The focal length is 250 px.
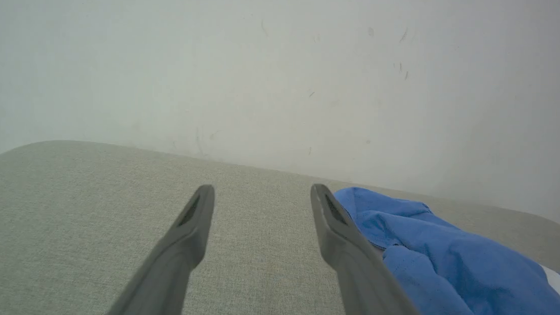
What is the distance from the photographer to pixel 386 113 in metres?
0.547

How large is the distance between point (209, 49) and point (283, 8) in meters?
0.159

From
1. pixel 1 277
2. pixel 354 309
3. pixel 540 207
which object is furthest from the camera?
pixel 540 207

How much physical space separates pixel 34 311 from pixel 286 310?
18.8 centimetres

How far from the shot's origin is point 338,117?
549 mm

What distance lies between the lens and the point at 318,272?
23.8 cm

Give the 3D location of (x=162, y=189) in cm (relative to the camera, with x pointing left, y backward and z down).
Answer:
(15.3, -31.8, 4.2)

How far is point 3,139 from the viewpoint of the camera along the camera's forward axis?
0.554 m

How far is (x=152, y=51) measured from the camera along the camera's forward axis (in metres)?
0.478

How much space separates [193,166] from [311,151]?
288 millimetres

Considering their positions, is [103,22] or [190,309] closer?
[190,309]

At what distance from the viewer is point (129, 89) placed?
0.512m

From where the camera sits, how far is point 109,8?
0.441m

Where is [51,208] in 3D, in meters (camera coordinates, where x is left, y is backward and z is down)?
(0.251, -0.257, 0.056)

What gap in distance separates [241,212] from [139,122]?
0.395 meters

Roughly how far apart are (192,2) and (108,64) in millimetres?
217

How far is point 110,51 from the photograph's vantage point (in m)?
0.475

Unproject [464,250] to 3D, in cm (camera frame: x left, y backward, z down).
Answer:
(-17.2, -23.3, 8.7)

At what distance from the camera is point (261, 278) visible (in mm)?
220

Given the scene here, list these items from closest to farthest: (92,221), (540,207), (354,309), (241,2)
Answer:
(354,309)
(92,221)
(241,2)
(540,207)

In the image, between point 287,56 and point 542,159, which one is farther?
point 542,159

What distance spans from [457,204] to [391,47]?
31.3cm
